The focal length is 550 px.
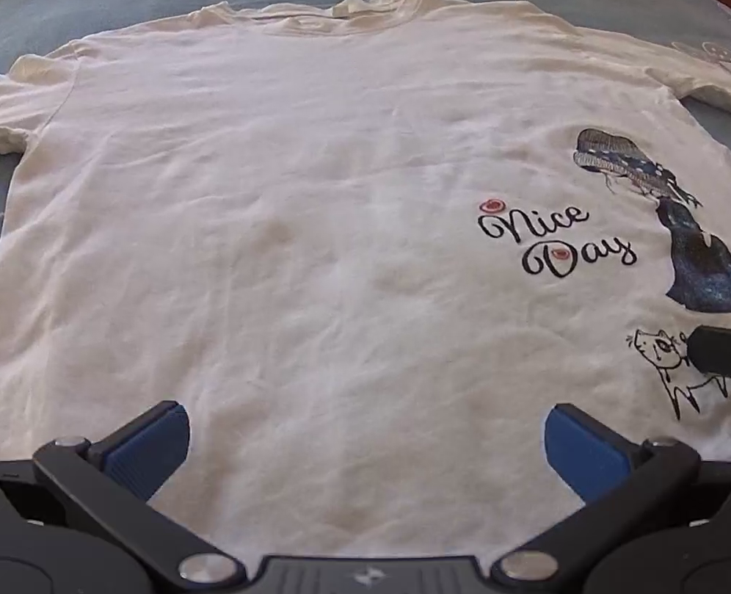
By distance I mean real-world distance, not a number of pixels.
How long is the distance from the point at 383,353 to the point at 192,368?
6.7 cm

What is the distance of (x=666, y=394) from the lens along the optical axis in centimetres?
18.7

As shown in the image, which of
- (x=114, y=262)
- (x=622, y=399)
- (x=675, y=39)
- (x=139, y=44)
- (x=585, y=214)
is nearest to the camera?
(x=622, y=399)

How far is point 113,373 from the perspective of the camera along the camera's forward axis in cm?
17.6

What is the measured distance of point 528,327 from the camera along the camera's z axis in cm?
20.4

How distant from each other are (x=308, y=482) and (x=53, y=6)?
566mm

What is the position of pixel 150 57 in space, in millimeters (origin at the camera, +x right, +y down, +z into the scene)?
(-160, -176, 355)

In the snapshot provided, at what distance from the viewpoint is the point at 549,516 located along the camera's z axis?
0.156 metres

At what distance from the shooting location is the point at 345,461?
0.541ft

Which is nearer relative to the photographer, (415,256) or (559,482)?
(559,482)

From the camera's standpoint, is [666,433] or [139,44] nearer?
[666,433]

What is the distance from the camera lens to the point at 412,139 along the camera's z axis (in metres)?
0.292

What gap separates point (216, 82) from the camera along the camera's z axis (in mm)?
328

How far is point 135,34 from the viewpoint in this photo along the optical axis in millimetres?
386

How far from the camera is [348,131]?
292 millimetres

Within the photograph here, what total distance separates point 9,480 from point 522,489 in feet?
0.469

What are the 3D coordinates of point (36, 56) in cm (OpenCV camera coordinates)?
(-25.7, -18.5, 33.9)

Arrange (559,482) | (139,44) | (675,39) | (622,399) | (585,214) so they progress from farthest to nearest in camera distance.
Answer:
(675,39)
(139,44)
(585,214)
(622,399)
(559,482)

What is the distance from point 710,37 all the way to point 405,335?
26.68 inches

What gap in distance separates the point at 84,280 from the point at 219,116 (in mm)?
140

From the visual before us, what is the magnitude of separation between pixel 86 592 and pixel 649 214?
291 mm

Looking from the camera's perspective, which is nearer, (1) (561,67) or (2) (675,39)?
(1) (561,67)

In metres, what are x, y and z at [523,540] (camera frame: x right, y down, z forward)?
(0.048, 0.074, 0.151)
